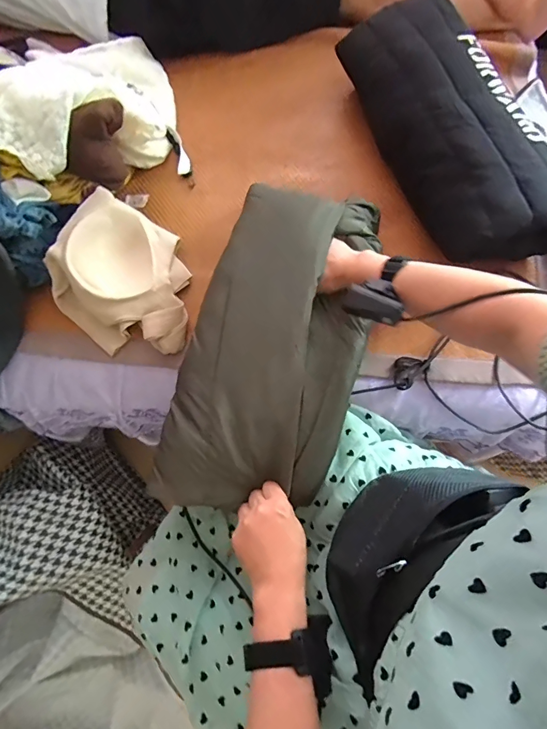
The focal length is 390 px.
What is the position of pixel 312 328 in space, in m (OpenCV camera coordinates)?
(0.051, -0.047, 0.513)

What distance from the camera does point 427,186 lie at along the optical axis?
604 mm

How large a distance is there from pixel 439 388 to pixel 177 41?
0.793 m

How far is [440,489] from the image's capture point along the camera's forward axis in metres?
0.431

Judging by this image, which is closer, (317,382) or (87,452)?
(317,382)

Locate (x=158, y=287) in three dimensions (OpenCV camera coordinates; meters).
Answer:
(-0.177, -0.118, 0.604)

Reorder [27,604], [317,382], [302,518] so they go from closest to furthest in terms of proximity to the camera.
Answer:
[317,382] < [302,518] < [27,604]

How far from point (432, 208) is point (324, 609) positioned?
0.574m

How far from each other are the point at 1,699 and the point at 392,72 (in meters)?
1.389

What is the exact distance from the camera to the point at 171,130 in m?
0.690

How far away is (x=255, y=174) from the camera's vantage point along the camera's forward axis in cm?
69.0

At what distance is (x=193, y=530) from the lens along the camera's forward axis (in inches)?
22.84

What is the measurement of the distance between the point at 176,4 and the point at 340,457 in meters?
0.830

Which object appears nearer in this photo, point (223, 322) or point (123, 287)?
point (223, 322)

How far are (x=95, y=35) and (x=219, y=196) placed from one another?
0.431m

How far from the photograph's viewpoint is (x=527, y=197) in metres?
0.553

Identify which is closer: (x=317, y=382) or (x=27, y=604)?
(x=317, y=382)

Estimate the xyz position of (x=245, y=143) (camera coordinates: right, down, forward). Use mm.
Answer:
(-50, -397, 706)

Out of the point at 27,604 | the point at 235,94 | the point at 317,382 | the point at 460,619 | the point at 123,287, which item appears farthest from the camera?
the point at 27,604

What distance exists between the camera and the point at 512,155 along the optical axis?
0.564 meters

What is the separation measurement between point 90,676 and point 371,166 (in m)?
1.158

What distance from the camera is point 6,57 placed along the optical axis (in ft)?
2.004

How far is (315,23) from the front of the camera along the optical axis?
735mm
